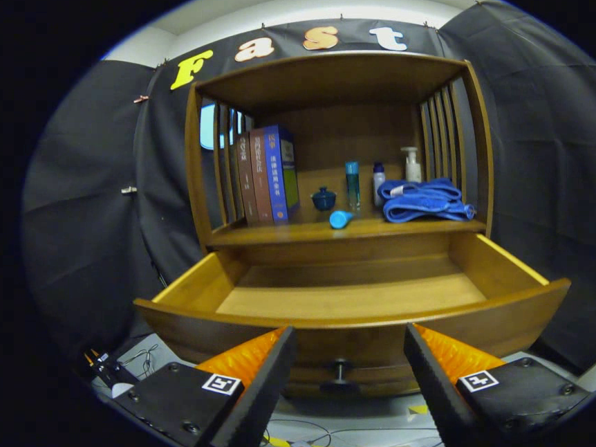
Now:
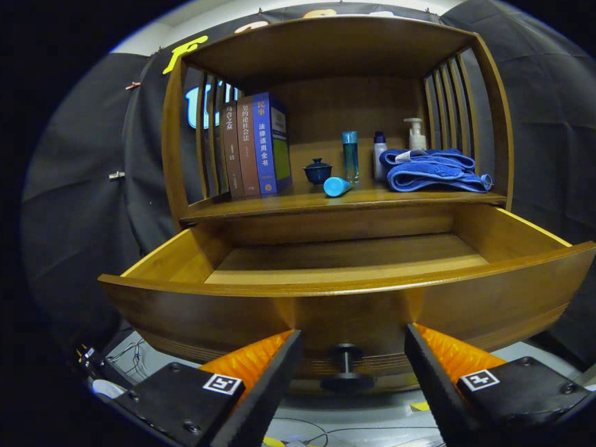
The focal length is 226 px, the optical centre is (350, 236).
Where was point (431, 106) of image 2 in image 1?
[426, 132]
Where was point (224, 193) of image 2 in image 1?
[241, 219]
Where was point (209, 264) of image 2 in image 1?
[230, 282]
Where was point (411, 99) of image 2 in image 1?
[408, 125]
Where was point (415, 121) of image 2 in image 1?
[410, 150]
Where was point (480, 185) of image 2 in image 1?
[463, 214]
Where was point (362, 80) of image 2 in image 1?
[363, 109]
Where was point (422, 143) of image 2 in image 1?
[417, 171]
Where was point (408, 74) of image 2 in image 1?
[406, 100]
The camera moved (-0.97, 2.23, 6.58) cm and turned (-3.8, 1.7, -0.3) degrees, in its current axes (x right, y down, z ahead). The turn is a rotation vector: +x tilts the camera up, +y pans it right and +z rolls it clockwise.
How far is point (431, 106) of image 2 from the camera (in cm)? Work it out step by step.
Same point in image 1: (426, 132)
Lens distortion: too large to triangulate
Depth: about 49.4 cm
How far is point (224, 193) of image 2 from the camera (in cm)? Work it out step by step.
Same point in image 1: (241, 219)
Lens distortion: too large to triangulate
Depth: about 44.5 cm
